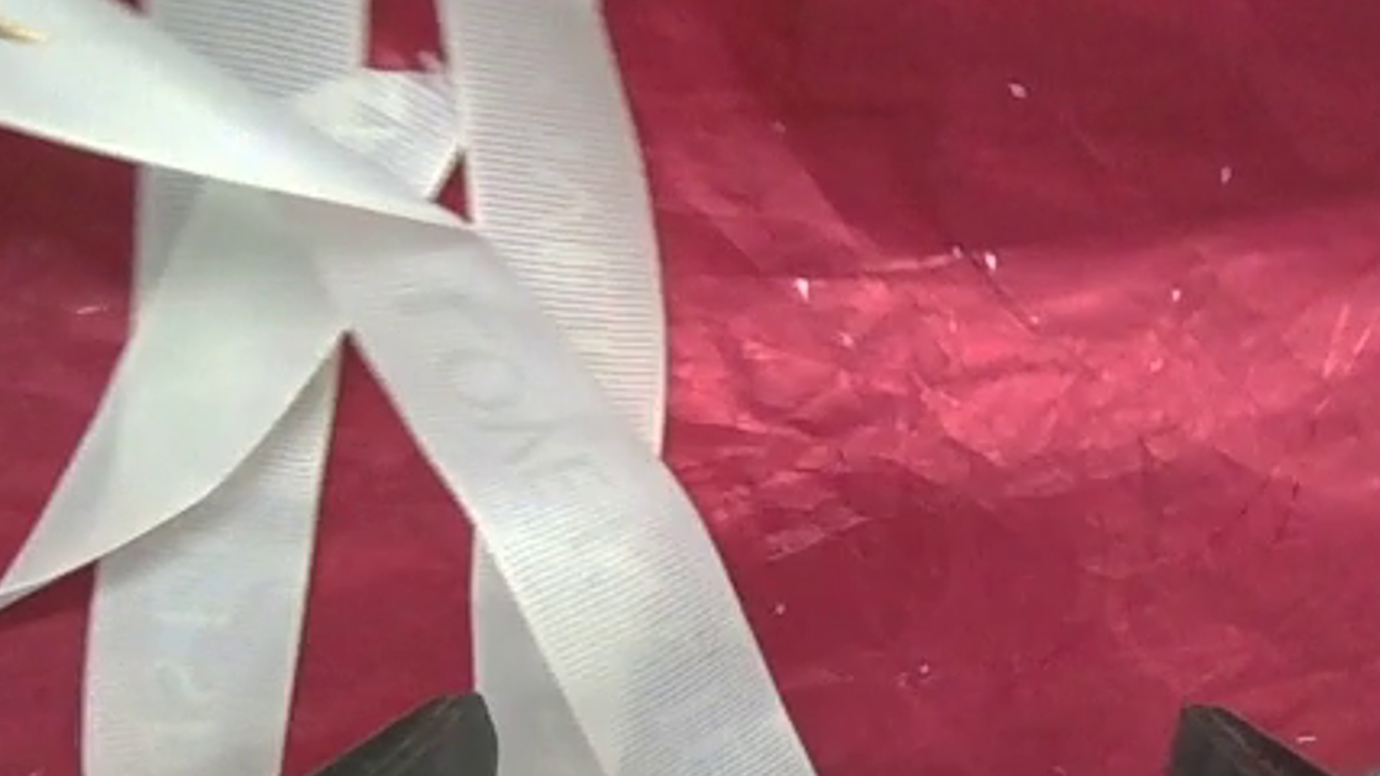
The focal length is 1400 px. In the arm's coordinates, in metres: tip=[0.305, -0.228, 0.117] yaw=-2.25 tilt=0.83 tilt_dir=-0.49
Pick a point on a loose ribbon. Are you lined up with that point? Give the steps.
Loose ribbon: pixel (712, 738)
Where the gripper would land if lowered straight down: (905, 672)
Gap right in the picture ≈ -0.023 m
Gap up in the picture ≈ -0.008 m
Picture right, in the arm's axes = (cos(yaw), sin(yaw)) = (cos(-2.25), sin(-2.25)) = (-0.628, -0.778)
Picture up, in the arm's axes = (-sin(yaw), cos(yaw)) = (0.778, -0.628)
Move = gap right × picture right + gap up × picture up = -0.023 × (-0.628, -0.778) + (-0.008) × (0.778, -0.628) = (0.008, 0.023) m
Goal = tip + move = (0.305, -0.228) + (0.008, 0.023) = (0.313, -0.205) m
Length of the move = √(0.008² + 0.023²) = 0.024 m
Lined up (within 0.02 m)? 0.024 ≥ 0.02, so no
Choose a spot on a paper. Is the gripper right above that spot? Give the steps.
Paper: pixel (1294, 315)
Where the gripper would land if lowered straight down: (905, 672)
Gap right in the picture ≈ 0.051 m
Gap up in the picture ≈ 0.047 m
Picture right, in the arm's axes = (cos(yaw), sin(yaw)) = (cos(-2.25), sin(-2.25)) = (-0.628, -0.778)
Picture up, in the arm's axes = (-sin(yaw), cos(yaw)) = (0.778, -0.628)
Move = gap right × picture right + gap up × picture up = 0.051 × (-0.628, -0.778) + 0.047 × (0.778, -0.628) = (0.005, -0.069) m
Goal = tip + move = (0.305, -0.228) + (0.005, -0.069) = (0.310, -0.297) m
Length of the move = √(0.005² + (-0.069)²) = 0.069 m
Lined up (within 0.02 m)? 0.069 ≥ 0.02, so no
